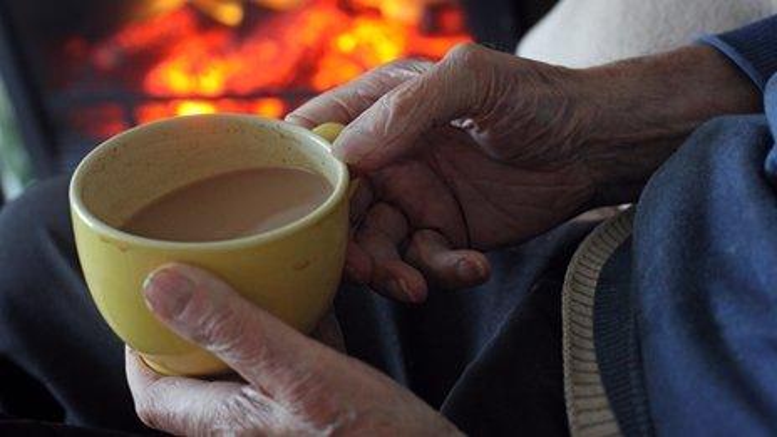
Distance from camera to the mug rim: does it exceed 40 cm? Answer yes or no.
yes
Give me the range from the camera to the yellow mug located at <241, 262>. Measure in centimetres. Reply in plain English.
Relative to the camera, the yellow mug located at <241, 262> sits at a depth of 53.4 cm.
What's the camera's distance to the point at <680, 362>? Measure in centimetres. Reply in plain English.
The point at <680, 362> lies at roughly 54.3 cm from the camera.
How far away from the viewer does the point at <771, 190> sit? Measure in centimetres. Reply in plain English.
The photo places the point at <771, 190> at a depth of 55.6 cm.
If I drew a straight line from the yellow mug located at <241, 262> to the point at <732, 280>, how long would it be? Measure in centimetres. Reply in plain English.
Straight-line distance, the yellow mug located at <241, 262> to the point at <732, 280>: 17.2 cm.
In this picture, how far from the camera is the point at <0, 369>? Measure in centimetres. Reply in plain English.
The z-distance from the camera to the point at <0, 369> is 71.5 cm.
what is distance between the mug rim located at <210, 243> and the point at <680, 362>
Measure in centimetres. Reply in plain English.
As the crow flies, the mug rim located at <210, 243> to the point at <680, 362> is 16.8 cm.
Say the depth of the point at <732, 280>. Measure in centimetres. Reply in plain English.
The depth of the point at <732, 280> is 54.8 cm.
